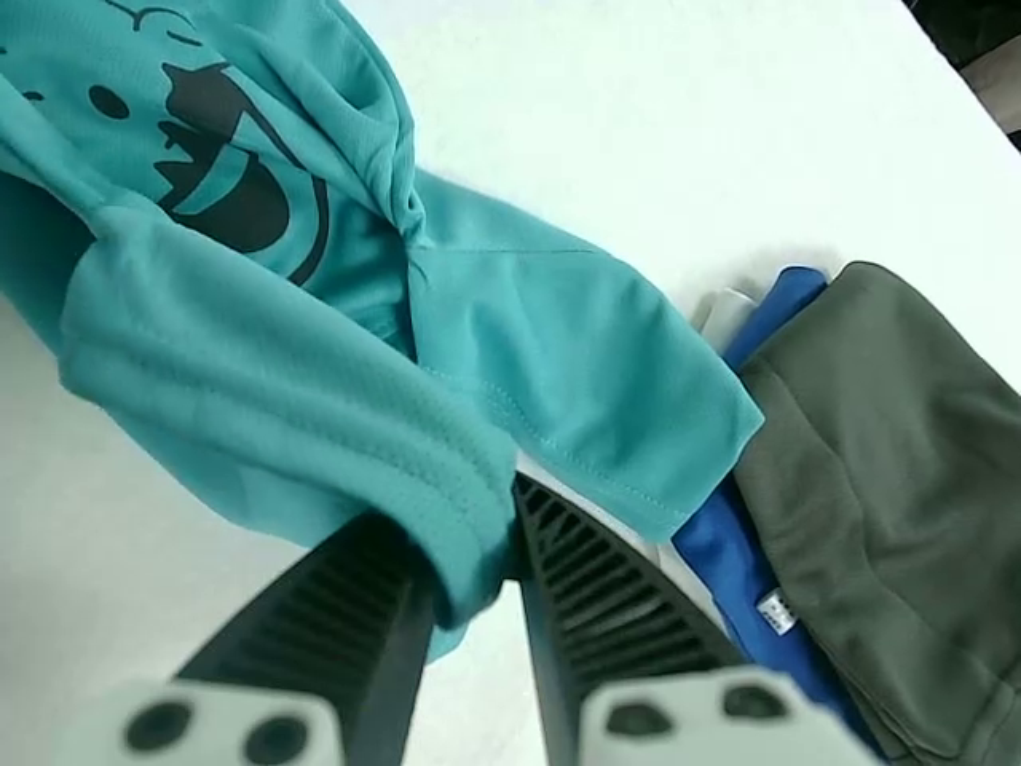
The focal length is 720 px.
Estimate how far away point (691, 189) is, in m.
0.306
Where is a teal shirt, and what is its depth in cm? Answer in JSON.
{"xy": [331, 334], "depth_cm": 11.9}
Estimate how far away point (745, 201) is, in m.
0.317
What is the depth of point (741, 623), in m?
0.241
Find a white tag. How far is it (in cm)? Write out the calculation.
Pixel: (771, 607)
Opposite edges: (766, 595), (790, 629)
Size in the image = sqrt((790 - 766)^2 + (629 - 595)^2) = 42 px
Physical size: about 1.4 cm
Depth = focal length * physical size / size in the image = 720 * 1.4 / 42 = 24.0 cm
